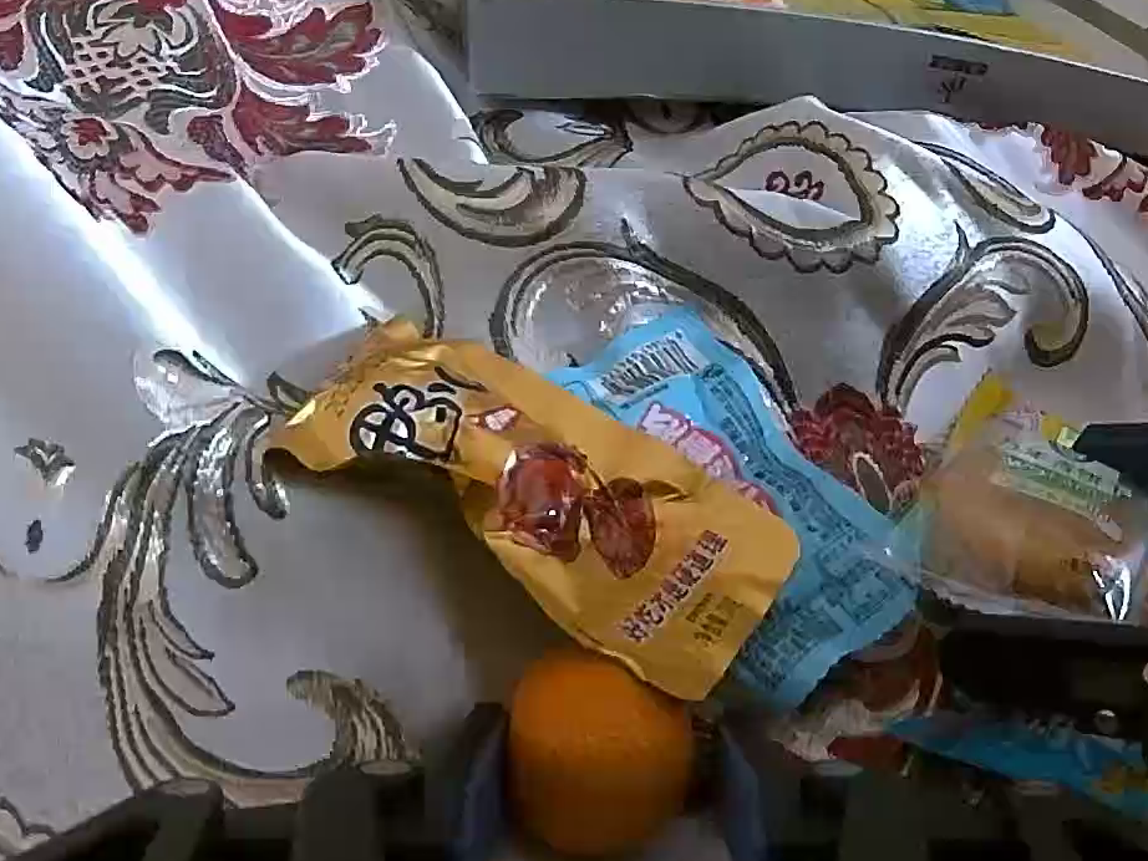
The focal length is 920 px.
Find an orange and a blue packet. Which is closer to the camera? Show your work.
Orange: at (599, 753), depth ≈ 13.2 cm
Blue packet: at (837, 558), depth ≈ 19.2 cm
Compare the depths: 13.2 < 19.2
Closer: orange
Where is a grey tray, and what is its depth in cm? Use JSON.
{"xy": [842, 69], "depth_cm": 27.8}
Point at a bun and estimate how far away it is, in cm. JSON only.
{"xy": [1041, 535], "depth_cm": 16.8}
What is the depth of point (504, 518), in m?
0.16
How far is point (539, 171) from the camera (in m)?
0.21
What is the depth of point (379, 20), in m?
0.25
